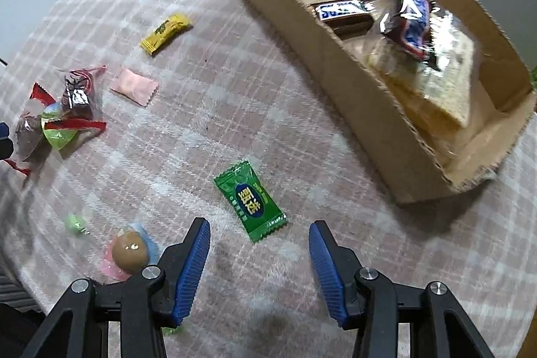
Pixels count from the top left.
**If the hand sits mid-frame, which side of it, left or right, has less room to spare because of the green jelly cup?**
left

**In a y-up frame laid over the photo, is the y component of the offset vector from the green jelly cup toward the egg @ x=130, y=250 negative or positive?**
negative

**Swinging the camera left or right: which one points it more at the egg @ x=130, y=250?**
left

**Which side of the green jelly cup would you tap to send it toward the middle of the picture, right or left?**
left

**In a mirrored copy of this image, which would be further right, the green candy @ x=251, y=206 or the egg @ x=130, y=250?**
the egg

**If you stood where the camera is, facing the same way, which way, right or left, would you turn your head to look straight at the yellow candy @ x=166, y=32?**
left

